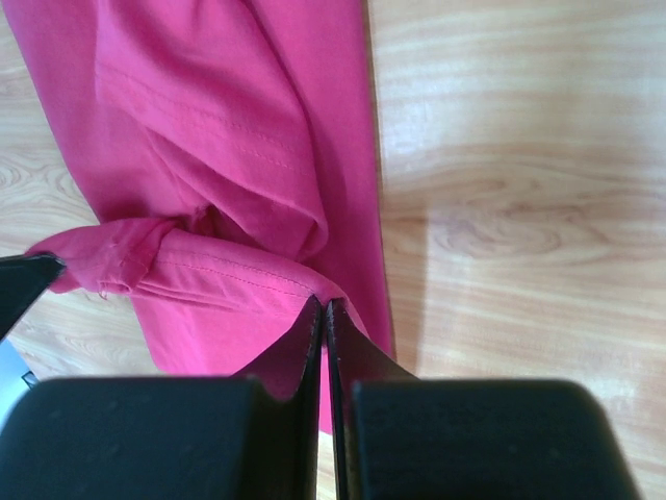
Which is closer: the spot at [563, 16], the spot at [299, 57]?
spot at [563, 16]
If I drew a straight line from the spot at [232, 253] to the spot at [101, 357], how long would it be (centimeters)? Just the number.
36.1
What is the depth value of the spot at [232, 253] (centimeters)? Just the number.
18.9
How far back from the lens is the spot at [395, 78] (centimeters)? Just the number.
14.2
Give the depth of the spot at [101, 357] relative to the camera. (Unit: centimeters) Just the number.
45.4
